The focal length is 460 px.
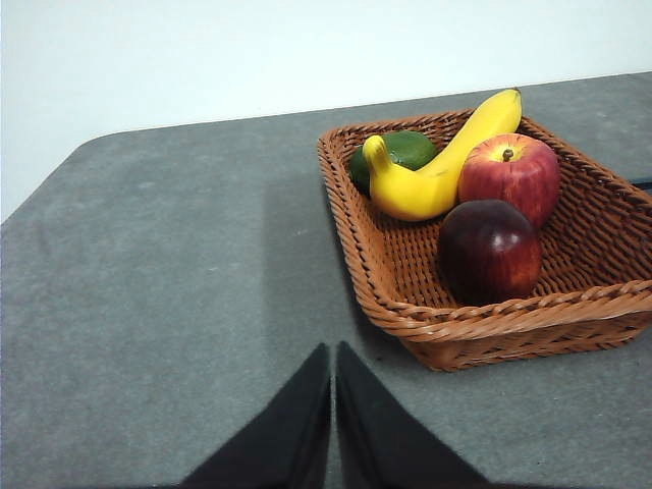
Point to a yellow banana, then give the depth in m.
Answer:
[438,164], 0.378 m

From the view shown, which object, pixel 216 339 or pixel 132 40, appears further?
pixel 132 40

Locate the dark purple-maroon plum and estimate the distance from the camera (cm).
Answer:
(489, 252), 26.2 cm

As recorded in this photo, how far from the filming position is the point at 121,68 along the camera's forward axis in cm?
63.4

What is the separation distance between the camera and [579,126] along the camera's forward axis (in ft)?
1.844

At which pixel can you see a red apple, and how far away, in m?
[509, 178], 0.314 m

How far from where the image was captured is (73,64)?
624 millimetres

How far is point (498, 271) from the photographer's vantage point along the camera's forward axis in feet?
0.859

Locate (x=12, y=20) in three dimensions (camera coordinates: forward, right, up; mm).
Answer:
(585, -408, 286)

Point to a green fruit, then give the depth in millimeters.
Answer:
[399,152], 402 millimeters

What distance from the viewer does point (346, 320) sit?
0.306 metres

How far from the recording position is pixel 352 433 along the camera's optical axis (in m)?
0.091

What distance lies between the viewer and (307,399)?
0.091 m

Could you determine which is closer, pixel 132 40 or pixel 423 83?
pixel 132 40

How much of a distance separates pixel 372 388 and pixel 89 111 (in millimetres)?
700

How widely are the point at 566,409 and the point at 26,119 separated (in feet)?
2.415

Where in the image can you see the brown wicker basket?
[479,324]

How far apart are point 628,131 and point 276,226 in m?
0.426

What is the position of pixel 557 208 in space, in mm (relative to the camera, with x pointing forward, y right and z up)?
(351, 169, 28)

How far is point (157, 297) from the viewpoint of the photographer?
0.341 meters

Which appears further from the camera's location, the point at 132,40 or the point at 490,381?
the point at 132,40

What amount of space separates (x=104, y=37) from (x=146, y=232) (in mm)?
347
